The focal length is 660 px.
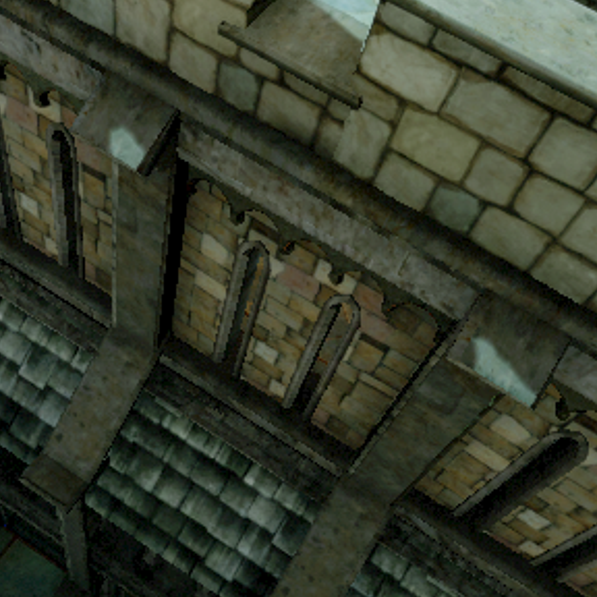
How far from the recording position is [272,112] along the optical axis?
4.47m

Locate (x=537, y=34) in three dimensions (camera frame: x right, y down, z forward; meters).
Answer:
(1.29, -1.42, 3.27)

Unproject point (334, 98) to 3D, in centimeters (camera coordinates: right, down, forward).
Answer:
(23, -129, 405)

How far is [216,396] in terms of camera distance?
28.7 ft

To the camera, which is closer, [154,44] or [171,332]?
[154,44]

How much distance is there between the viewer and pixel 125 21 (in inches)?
179

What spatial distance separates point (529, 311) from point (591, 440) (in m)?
1.95

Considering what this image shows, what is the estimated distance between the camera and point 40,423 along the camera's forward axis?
9533 mm

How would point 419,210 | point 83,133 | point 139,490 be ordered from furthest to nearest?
1. point 139,490
2. point 83,133
3. point 419,210

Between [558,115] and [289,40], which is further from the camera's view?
[289,40]

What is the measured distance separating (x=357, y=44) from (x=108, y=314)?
5.25 metres

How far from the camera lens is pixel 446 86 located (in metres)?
3.61

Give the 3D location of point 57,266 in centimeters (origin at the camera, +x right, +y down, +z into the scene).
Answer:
(-290, -49, 847)

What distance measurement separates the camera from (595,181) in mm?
3561

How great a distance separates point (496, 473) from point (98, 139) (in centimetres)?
485

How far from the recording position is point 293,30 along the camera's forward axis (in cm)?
412

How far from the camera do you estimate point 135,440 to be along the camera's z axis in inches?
363

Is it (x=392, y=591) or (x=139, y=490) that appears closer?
(x=392, y=591)

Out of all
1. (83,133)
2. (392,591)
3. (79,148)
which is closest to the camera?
(83,133)

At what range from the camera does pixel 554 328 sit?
442 cm

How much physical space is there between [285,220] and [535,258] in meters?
2.17

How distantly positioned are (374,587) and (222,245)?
16.0 ft

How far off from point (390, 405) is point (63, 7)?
4692 millimetres
